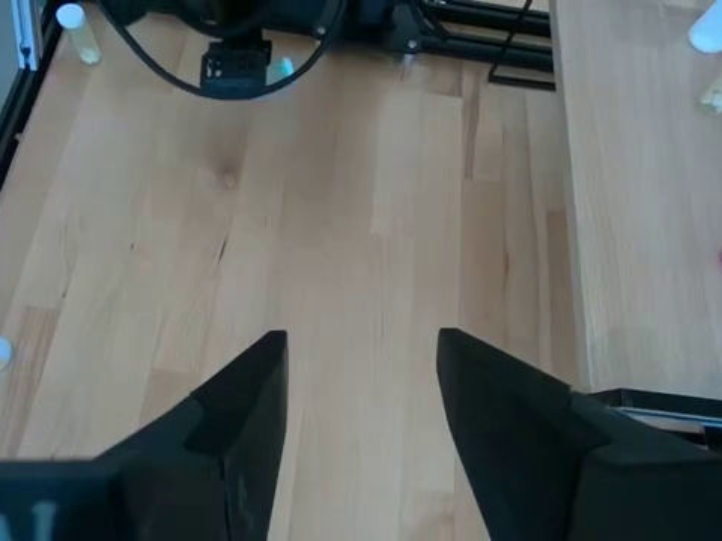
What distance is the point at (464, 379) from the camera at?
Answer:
9.2 cm.
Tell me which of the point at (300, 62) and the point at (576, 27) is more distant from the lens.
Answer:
The point at (300, 62).
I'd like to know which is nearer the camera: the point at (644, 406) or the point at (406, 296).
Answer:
The point at (644, 406).
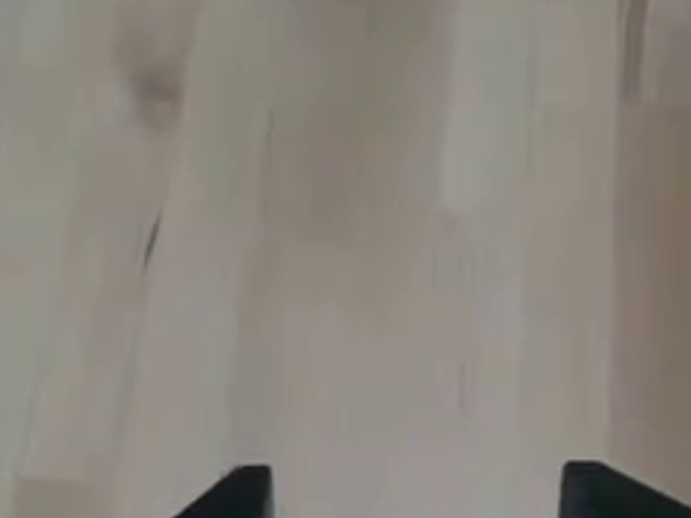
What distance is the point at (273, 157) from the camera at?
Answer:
50.4 cm.
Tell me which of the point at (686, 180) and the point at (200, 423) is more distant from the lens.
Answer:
The point at (686, 180).
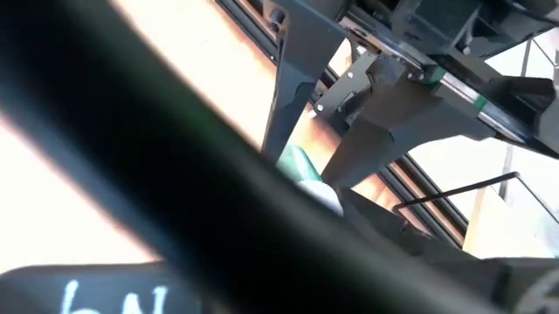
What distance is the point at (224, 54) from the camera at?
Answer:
41.5 cm.
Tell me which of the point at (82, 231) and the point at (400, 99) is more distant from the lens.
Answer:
The point at (82, 231).
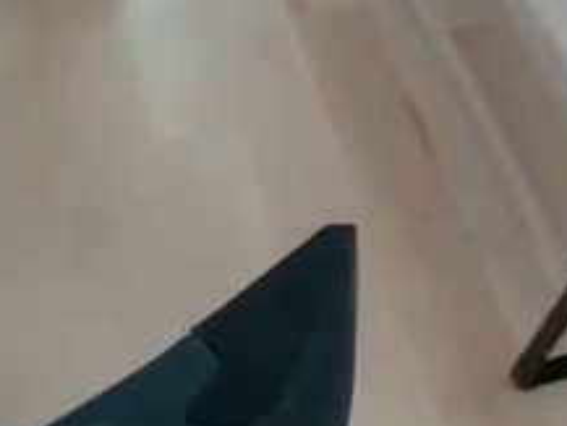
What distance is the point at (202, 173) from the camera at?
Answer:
43.5 cm.
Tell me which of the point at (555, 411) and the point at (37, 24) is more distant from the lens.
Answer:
The point at (37, 24).
